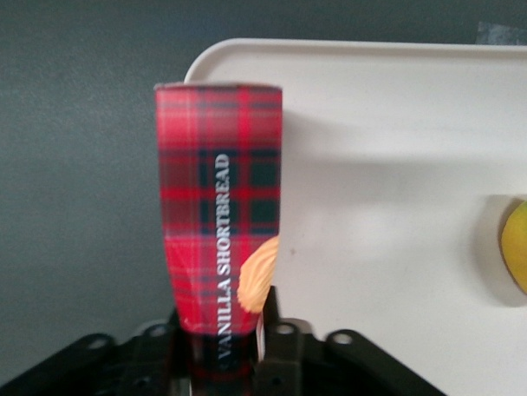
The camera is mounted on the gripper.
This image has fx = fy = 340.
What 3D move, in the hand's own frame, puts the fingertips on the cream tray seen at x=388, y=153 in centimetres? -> Right: 10.0 cm, up: 6.8 cm and forward: 6.2 cm
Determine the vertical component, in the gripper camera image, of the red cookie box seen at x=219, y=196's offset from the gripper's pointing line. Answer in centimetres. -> Up: 5.9 cm
